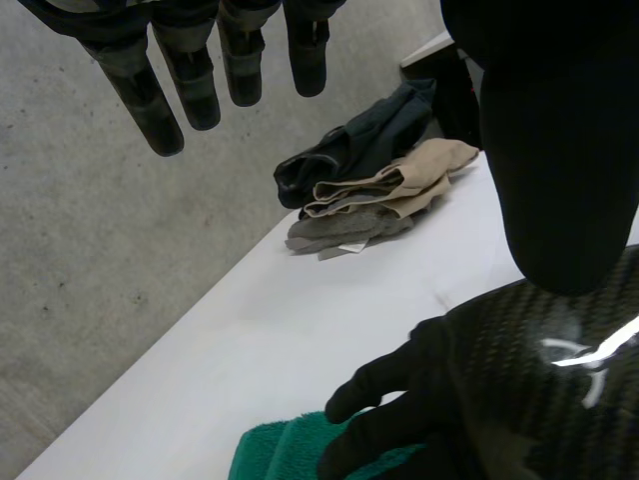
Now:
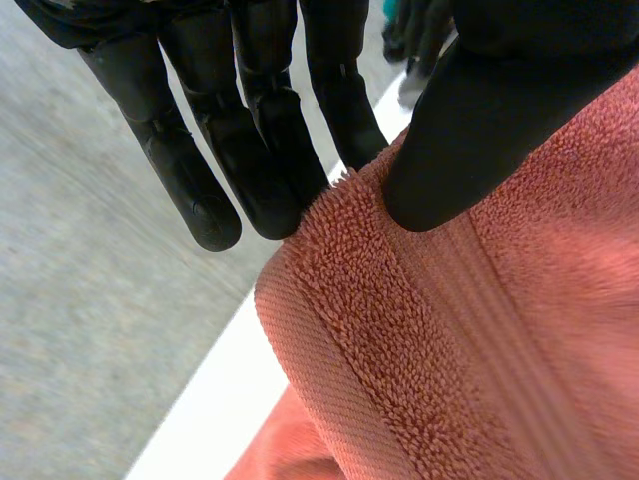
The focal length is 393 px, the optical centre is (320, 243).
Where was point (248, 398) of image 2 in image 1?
out of view
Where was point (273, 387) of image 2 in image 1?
out of view
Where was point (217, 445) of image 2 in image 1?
out of view
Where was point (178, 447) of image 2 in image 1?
out of view
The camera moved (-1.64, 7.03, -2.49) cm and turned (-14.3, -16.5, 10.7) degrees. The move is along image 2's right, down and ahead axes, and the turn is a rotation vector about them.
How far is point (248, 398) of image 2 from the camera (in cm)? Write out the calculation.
In image 1: out of view, so can't triangulate
Depth ≈ 45.0 cm
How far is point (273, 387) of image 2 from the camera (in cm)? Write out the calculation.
In image 1: out of view, so can't triangulate
Depth ≈ 42.5 cm
